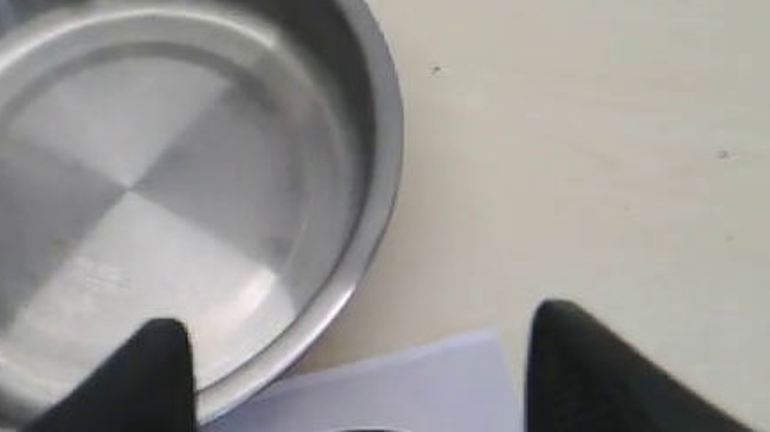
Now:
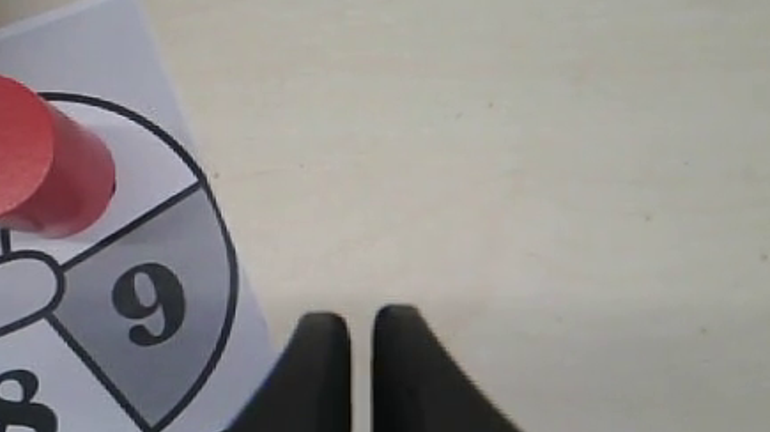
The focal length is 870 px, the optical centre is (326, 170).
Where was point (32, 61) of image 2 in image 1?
[397, 394]
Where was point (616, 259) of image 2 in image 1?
out of view
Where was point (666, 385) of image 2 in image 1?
out of view
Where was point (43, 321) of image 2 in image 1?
out of view
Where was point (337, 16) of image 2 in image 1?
[713, 394]
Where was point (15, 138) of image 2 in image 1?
out of view
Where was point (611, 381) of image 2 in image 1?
out of view
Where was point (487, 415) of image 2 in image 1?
on the gripper
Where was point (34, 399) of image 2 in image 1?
out of view
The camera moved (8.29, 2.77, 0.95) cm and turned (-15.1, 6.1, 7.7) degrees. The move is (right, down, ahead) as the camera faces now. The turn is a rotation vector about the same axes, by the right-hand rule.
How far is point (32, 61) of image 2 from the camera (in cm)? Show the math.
Same point in image 1: (397, 394)
Lens distortion: small
With the camera's turn undone = (397, 394) rotated by (15.1, -6.1, -7.7) degrees = (316, 155)
Shift in x = 316 − 32 = 284 px
Pixels from centre = 316 − 326 = -10 px
Depth = (focal length × move right − pixels from centre × move ahead) ÷ shift = (870 × 8.29 − (-10) × 0.95) ÷ 284 = (7212.3 − (-9.5)) ÷ 284 = 7221.8 ÷ 284 = 25.4 cm
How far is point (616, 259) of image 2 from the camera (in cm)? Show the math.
Same point in image 1: out of view, so can't triangulate
Depth ≈ 24.7 cm
